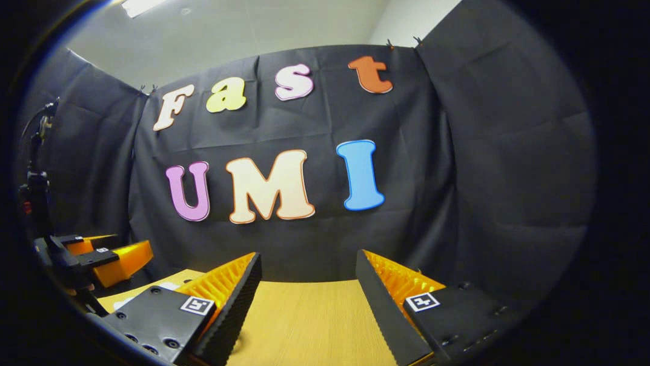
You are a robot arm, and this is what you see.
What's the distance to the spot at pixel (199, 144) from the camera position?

roughly 83.0 cm

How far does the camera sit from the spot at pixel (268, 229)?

roughly 79.6 cm

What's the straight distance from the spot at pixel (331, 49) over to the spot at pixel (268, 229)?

roughly 116.7 cm

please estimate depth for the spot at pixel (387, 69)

roughly 85.0 cm

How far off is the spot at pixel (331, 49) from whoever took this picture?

roughly 90.2 cm

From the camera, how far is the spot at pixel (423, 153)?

roughly 76.4 cm

